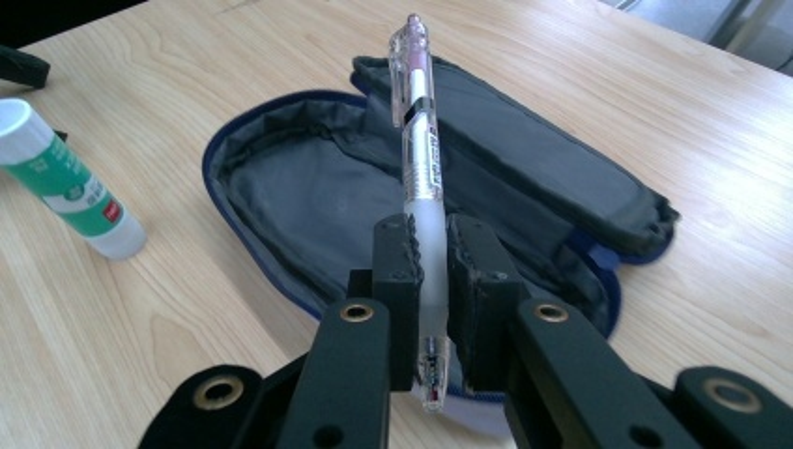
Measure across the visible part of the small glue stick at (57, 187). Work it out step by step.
Real size ≈ 2.4 cm
Edges: (43, 202), (82, 163)
Apparent size = √((82 - 43)² + (202 - 163)²) = 55 px
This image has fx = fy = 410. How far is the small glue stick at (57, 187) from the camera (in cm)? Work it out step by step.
Distance from the camera = focal length · real size / apparent size = 410 · 2.4 / 55 = 17.9 cm
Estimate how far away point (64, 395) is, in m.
0.19
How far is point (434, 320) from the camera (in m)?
0.09
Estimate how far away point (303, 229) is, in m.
0.23
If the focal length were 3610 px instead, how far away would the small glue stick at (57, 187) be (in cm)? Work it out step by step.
Distance from the camera = focal length · real size / apparent size = 3610 · 2.4 / 55 = 157.5 cm
